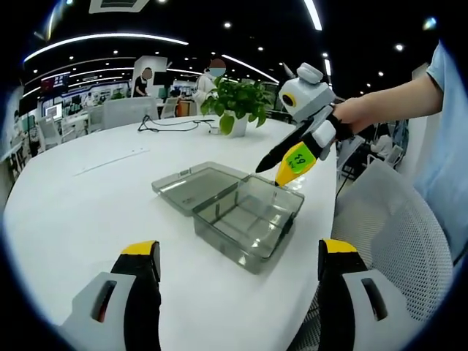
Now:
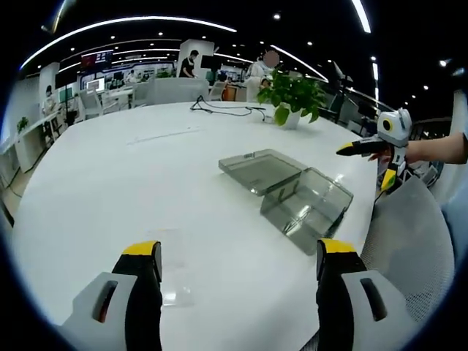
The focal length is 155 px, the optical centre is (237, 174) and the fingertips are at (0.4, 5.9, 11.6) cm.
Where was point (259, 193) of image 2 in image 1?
[186, 214]
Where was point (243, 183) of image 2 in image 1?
[174, 204]
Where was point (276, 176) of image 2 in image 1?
[213, 191]
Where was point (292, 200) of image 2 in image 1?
[235, 213]
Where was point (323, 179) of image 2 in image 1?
[267, 184]
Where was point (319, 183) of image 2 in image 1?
[263, 189]
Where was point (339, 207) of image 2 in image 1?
[288, 212]
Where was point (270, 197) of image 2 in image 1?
[201, 217]
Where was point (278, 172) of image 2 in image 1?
[216, 186]
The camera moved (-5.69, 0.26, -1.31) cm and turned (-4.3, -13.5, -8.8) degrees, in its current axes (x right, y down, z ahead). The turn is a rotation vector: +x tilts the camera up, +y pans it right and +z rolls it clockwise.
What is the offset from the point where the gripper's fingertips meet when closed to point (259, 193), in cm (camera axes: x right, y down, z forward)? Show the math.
In image 1: (186, 214)
Lens distortion: small
With the camera's turn undone = (186, 214) rotated by (4.3, 13.5, 8.8) degrees = (220, 195)
Disparity in x = 220 - 259 = -39 px
Pixels from centre = 220 - 237 = -17 px
Depth = (focal length × move right - pixels from centre × move ahead) / disparity = (155 × (-5.69) - (-17) × (-1.31)) / (-39) = (-881.95 - 22.27) / (-39) = -904.22 / (-39) = 23.2 cm
Right of the camera = (x - centre x) × depth / focal length = (259 - 237) × 23.2 / 155 = 3.3 cm
Down from the camera = (y - centre y) × depth / focal length = (193 - 174) × 23.2 / 155 = 2.8 cm
Offset = (right, down, depth) - fingertips = (3.3, 2.8, 23.2) - (0.4, 5.9, 11.6) = (2.9, -3.1, 11.6) cm
Between the fingers? no
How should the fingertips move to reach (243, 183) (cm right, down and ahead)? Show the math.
In image 1: (174, 204)
Lens distortion: too large to triangulate
Depth by eye ≈ 25.3 cm
Right of the camera = (x - centre x) × depth / focal length = (243 - 237) × 25.3 / 155 = 1.0 cm
Down from the camera = (y - centre y) × depth / focal length = (183 - 174) × 25.3 / 155 = 1.5 cm
Offset = (right, down, depth) - fingertips = (1.0, 1.5, 25.3) - (0.4, 5.9, 11.6) = (0.6, -4.4, 13.7) cm
Between the fingers? no
